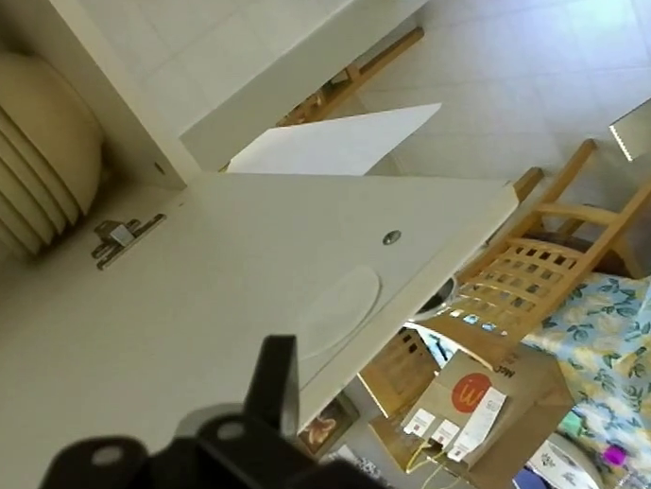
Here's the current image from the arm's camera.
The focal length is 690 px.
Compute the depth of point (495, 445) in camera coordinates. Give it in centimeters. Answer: 188.5 cm
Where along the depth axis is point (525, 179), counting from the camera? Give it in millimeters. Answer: 2708 mm
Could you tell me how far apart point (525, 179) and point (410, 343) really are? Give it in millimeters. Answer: 800 mm
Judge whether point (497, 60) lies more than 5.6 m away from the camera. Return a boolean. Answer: false
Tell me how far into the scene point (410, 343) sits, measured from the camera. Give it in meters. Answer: 2.790 m
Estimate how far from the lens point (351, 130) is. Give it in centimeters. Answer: 89.0 cm
